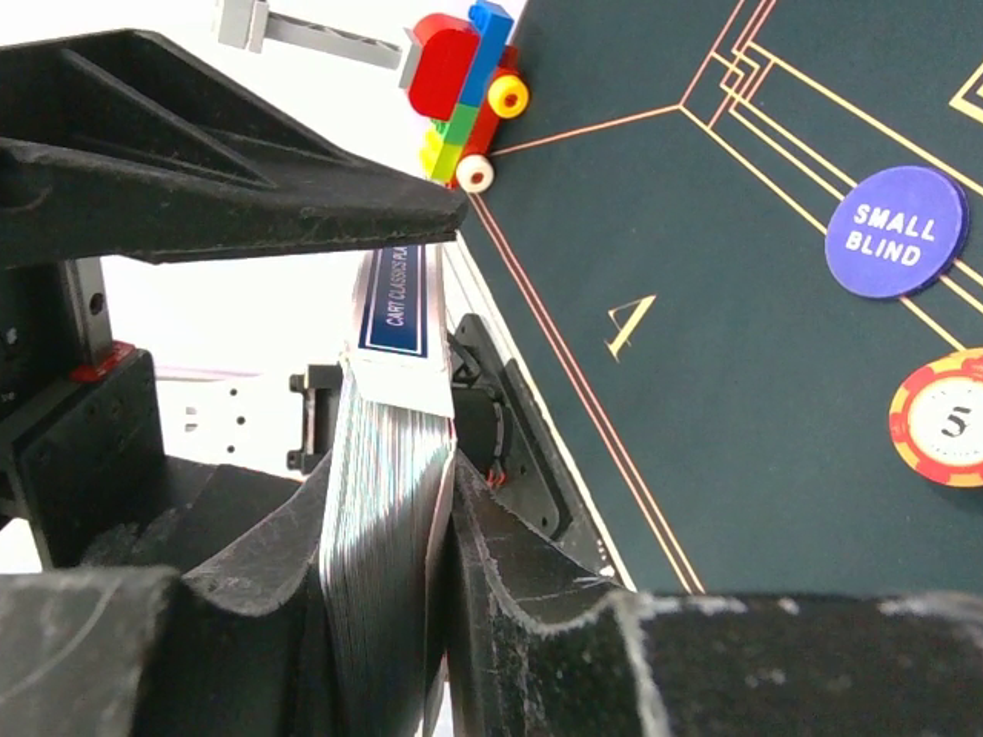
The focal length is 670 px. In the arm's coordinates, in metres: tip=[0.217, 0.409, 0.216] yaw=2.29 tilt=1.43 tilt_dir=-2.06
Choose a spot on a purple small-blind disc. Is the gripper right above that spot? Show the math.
Purple small-blind disc: pixel (899, 223)
Where the gripper would land: (398, 495)
Error right in the picture: about 0.018 m
Error up in the picture: about 0.106 m
Picture right, in the arm's axes = (cos(yaw), sin(yaw)) = (cos(2.29), sin(2.29)) = (-0.659, 0.752)
Picture up, in the arm's axes = (-sin(yaw), cos(yaw)) = (-0.752, -0.659)
Move = error right * picture right + error up * picture up = 0.018 * (-0.659, 0.752) + 0.106 * (-0.752, -0.659) = (-0.092, -0.056) m
Target = tip + move = (0.217, 0.409) + (-0.092, -0.056) = (0.125, 0.353) m
Distance to move = sqrt((-0.092)^2 + (-0.056)^2) = 0.108 m
Lined up (within 0.02 m)? 0.108 >= 0.02, so no
